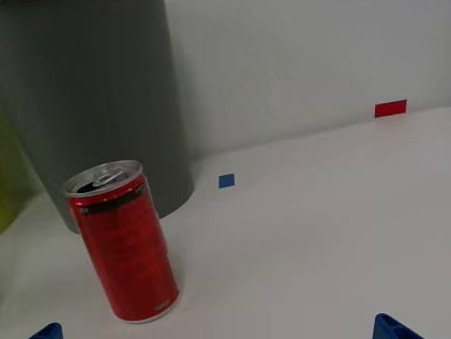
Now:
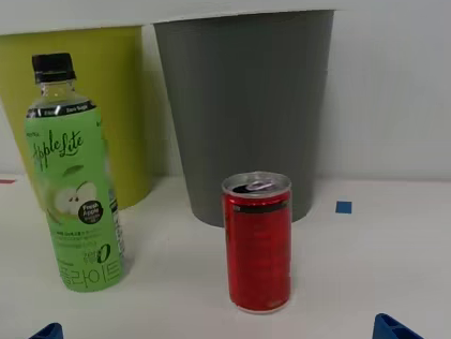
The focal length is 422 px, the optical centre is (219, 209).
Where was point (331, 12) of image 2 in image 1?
out of view
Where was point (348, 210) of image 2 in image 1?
[231, 183]
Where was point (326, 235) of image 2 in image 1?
[211, 214]
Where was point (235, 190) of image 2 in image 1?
[80, 191]
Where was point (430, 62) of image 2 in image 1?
[274, 16]
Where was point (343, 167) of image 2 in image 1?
[219, 141]
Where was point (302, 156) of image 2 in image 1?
[166, 136]
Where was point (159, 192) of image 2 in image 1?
[27, 215]
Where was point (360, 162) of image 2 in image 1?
[234, 132]
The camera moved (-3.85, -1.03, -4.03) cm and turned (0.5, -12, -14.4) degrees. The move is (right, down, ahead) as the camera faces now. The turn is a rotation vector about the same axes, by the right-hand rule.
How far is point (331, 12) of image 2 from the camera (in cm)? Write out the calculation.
Same point in image 1: out of view, so can't triangulate
Depth ~ 42.4 cm
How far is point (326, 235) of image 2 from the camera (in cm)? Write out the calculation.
Same point in image 1: (211, 214)
Lens distortion: small
With the camera's turn undone = (211, 214) rotated by (-0.5, 12, 14.4) degrees = (298, 227)
Parallax in x = 298 - 326 = -28 px
Pixels from centre = 298 - 219 = 79 px
Depth = (focal length * move right - pixels from centre * move ahead) / parallax = (422 * (-3.85) - 79 * (-4.03)) / (-28) = (-1624.7 - (-318.37)) / (-28) = -1306.33 / (-28) = 46.7 cm
